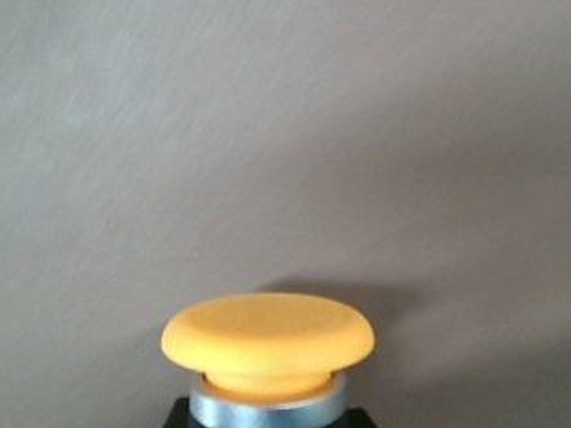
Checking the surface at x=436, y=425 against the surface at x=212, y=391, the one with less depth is the surface at x=212, y=391.
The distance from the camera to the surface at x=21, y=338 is 18 cm.
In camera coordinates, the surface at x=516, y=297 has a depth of 16 cm.
